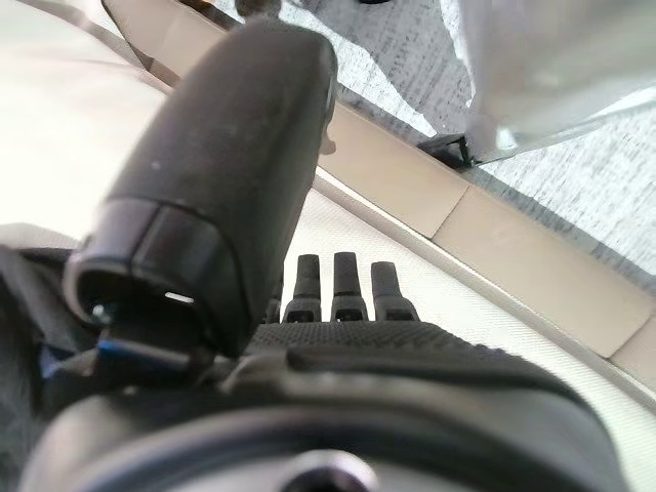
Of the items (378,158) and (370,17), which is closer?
(378,158)

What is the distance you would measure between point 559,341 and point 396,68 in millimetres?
554

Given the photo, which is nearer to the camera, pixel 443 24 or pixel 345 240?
pixel 345 240

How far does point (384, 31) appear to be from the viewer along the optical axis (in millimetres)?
606

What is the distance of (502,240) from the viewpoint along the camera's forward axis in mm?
336

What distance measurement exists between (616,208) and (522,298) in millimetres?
289

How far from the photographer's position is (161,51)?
441 mm

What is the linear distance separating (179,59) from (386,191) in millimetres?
343

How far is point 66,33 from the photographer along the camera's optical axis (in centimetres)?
38.2

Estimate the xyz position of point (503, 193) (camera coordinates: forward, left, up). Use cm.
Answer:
(50.5, -32.7, 8.3)

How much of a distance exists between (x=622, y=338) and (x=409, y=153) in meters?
0.30

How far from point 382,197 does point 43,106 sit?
1.270 feet

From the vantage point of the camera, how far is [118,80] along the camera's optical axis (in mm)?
359

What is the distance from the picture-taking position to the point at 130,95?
34.7 cm

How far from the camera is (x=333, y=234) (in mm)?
299

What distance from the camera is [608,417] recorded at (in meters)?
0.24

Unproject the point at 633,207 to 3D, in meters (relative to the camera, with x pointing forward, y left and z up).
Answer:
(0.454, -0.494, 0.055)

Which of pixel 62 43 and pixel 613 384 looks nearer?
pixel 613 384

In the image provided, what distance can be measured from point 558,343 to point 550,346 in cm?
1.4

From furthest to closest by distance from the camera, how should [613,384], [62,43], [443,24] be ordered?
1. [443,24]
2. [62,43]
3. [613,384]

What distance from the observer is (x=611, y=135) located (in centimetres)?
44.3

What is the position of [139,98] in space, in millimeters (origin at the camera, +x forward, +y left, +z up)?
(347, 182, 163)

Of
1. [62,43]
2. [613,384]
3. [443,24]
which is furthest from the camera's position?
[443,24]
